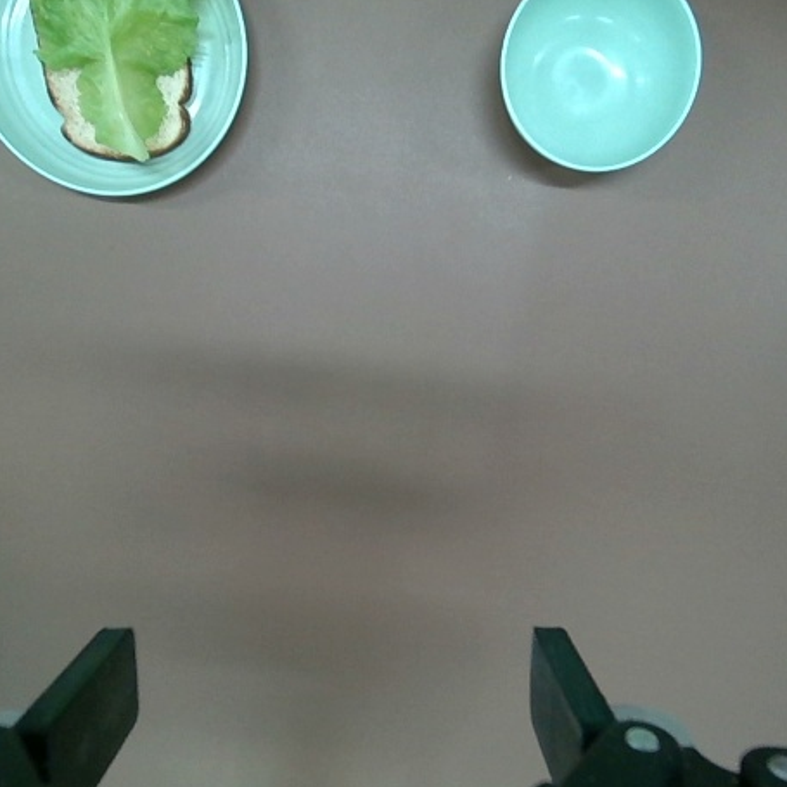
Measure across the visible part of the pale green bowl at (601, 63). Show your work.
True size ≈ 13.2 cm
Edge pixels: (500, 69), (699, 69)
Size in the image = 699 − 500 = 199 px
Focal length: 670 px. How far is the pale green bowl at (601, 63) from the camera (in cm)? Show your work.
Distance = focal length × true size ÷ size in the image = 670 × 13.2 ÷ 199 = 44.4 cm
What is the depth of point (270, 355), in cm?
53.0
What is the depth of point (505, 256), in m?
0.515
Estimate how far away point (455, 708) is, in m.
0.599
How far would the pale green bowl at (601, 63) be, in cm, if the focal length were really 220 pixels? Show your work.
Distance = focal length × true size ÷ size in the image = 220 × 13.2 ÷ 199 = 14.6 cm
